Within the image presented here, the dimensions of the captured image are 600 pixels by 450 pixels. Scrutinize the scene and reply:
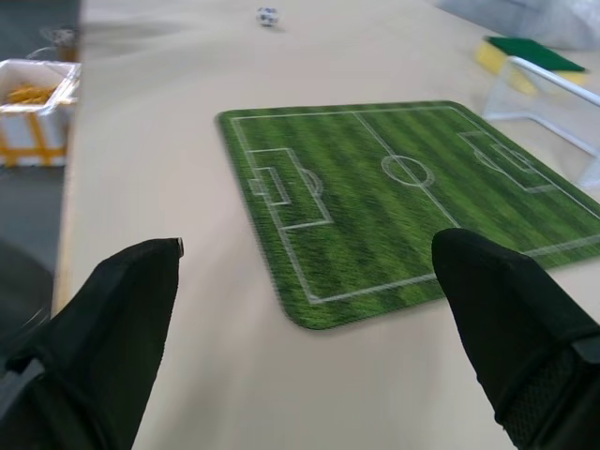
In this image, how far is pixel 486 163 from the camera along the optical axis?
0.281 metres

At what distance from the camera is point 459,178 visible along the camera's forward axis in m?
0.261

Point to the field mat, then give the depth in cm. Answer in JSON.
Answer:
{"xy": [403, 202], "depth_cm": 23.3}

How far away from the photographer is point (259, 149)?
0.261 metres

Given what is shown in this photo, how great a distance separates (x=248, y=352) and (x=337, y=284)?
0.054 m

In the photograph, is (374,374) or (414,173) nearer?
(374,374)

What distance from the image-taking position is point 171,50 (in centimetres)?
38.4

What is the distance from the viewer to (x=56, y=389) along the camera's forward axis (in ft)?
0.185

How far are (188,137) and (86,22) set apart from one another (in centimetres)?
28.2

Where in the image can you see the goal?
(553, 112)

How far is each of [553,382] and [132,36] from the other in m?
0.469

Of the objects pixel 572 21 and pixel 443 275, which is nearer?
pixel 443 275

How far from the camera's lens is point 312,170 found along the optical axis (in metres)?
0.249

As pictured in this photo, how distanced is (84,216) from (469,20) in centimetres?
70.5

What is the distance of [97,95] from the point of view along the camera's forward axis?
0.297m

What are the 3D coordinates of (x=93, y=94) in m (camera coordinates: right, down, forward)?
(-0.164, -0.105, 0.298)

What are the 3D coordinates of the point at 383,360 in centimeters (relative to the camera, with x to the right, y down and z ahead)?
(3.7, 5.7, 15.4)

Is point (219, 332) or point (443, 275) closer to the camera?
point (443, 275)

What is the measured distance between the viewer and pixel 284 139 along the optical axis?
27.4 centimetres
